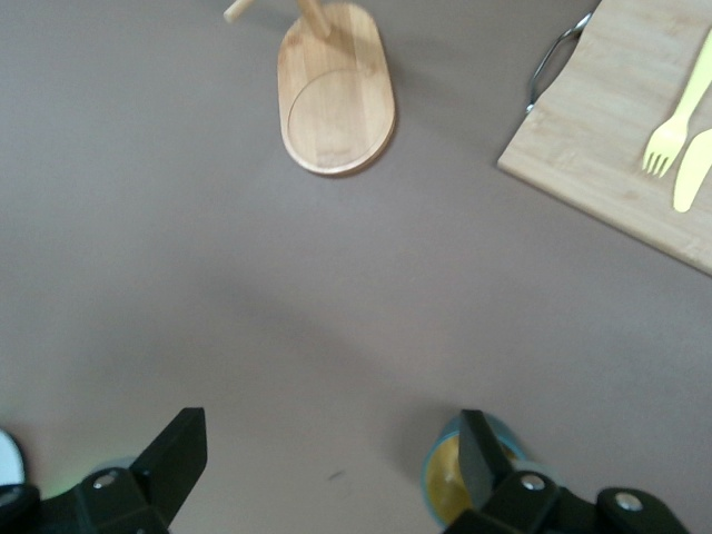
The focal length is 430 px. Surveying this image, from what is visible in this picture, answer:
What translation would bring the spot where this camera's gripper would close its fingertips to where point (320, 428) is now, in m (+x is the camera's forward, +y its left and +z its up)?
(0.293, 0.031, -0.105)

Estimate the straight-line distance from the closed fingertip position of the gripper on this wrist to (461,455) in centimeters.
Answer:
4.8

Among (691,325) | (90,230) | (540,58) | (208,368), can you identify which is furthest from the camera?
(90,230)

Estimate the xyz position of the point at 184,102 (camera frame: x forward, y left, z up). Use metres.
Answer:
(0.578, 0.237, 0.228)

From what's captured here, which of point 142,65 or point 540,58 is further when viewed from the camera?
point 142,65

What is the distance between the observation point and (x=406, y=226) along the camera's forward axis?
0.463 metres

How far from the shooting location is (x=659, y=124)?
0.392m

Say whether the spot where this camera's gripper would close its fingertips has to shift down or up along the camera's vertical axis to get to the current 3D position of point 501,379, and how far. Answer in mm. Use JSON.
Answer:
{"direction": "down", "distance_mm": 42}

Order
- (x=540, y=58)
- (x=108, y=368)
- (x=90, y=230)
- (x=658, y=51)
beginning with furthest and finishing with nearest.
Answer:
(x=90, y=230) → (x=108, y=368) → (x=540, y=58) → (x=658, y=51)

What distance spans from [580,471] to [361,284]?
10.64 inches

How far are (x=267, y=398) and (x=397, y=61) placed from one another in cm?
41.2

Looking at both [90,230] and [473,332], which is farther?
[90,230]

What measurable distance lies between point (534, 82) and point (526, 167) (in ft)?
0.317

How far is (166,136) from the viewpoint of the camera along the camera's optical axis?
0.578 meters

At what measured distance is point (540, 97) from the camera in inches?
16.80

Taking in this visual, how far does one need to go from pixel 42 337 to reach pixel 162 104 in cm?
36.2

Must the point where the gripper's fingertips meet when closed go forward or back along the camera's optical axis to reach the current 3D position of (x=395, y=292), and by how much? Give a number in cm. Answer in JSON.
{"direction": "forward", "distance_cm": 29.2}

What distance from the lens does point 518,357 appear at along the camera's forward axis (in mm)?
412

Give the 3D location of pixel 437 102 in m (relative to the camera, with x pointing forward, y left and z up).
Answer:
(0.475, -0.086, 0.186)

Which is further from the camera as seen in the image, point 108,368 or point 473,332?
point 108,368

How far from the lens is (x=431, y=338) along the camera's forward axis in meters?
0.438

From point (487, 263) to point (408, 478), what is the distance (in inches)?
8.98

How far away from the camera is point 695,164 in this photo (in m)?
0.376

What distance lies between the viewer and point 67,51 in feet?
2.161

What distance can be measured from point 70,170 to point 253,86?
0.305 meters

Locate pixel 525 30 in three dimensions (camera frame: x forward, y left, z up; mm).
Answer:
(458, -178, 259)

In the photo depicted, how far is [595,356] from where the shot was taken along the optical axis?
39.4cm
